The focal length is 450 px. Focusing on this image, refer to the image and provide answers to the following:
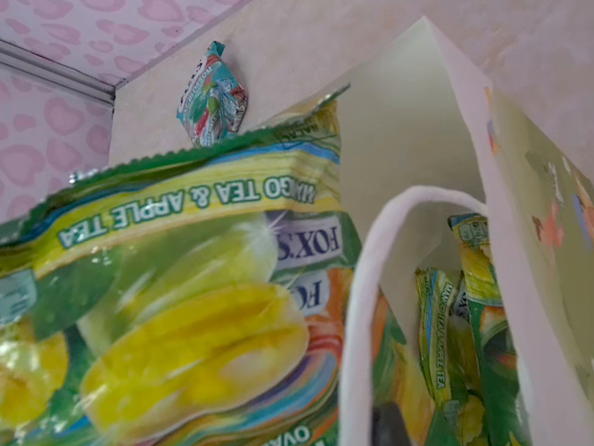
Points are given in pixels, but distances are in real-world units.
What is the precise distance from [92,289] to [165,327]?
18 mm

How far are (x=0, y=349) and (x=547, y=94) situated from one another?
0.402m

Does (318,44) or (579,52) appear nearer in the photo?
(579,52)

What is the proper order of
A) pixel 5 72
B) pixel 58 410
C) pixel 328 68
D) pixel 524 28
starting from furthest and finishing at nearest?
1. pixel 5 72
2. pixel 328 68
3. pixel 524 28
4. pixel 58 410

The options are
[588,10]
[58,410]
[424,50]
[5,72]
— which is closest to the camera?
[58,410]

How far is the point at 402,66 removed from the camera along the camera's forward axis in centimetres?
17.5

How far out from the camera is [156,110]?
2.735 ft

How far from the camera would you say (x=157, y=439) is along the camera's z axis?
0.117 metres

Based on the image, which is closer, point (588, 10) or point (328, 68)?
point (588, 10)

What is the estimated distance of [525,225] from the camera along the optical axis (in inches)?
5.53

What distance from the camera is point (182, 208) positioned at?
118 millimetres

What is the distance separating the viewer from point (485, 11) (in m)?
0.412

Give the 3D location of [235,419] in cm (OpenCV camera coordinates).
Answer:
(-1.4, 4.5, 12.1)

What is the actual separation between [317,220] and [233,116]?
1.792 feet

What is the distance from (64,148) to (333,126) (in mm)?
941

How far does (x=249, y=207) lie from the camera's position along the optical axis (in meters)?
0.120

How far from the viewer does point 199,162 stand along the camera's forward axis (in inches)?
4.77

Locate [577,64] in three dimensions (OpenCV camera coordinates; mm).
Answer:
(245, -129, 345)

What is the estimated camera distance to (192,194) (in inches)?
4.68

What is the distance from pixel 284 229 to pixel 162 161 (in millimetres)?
35

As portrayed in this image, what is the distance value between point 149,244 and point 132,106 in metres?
0.859

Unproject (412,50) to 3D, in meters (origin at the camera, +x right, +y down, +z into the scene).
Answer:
(0.045, -0.063, 0.163)

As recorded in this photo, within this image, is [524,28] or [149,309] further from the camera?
[524,28]
